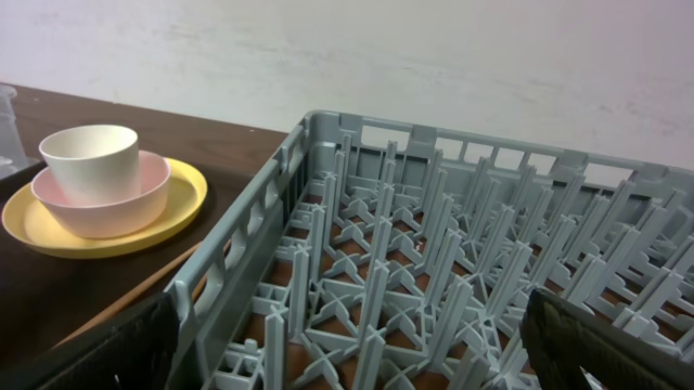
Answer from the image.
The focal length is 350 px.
### Dragging the white cup to the left in the image: toward the centre or away from the centre?
away from the centre

### Compared with the right side of the image, does the left side show more or less of the white cup?
more

